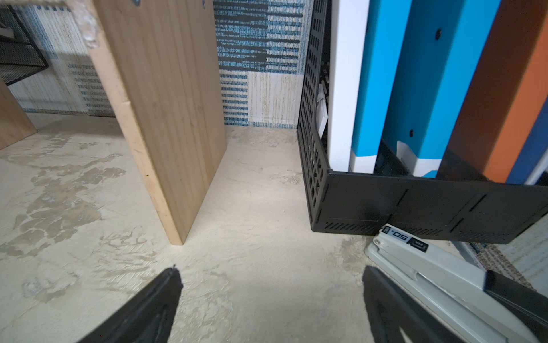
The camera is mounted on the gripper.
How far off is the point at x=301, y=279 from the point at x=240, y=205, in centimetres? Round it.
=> The distance separating the point at x=240, y=205 and the point at x=301, y=279 is roughly 12 centimetres.
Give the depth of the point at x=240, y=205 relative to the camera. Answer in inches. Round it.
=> Looking through the camera, the point at x=240, y=205 is about 11 inches away.
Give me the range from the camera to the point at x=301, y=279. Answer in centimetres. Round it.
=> From the lens, the point at x=301, y=279 is about 20 centimetres away.
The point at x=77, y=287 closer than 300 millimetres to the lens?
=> yes
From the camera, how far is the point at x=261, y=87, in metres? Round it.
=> Seen from the camera, the point at x=261, y=87 lies at a depth of 0.45 metres.
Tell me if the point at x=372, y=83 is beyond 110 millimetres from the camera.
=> yes
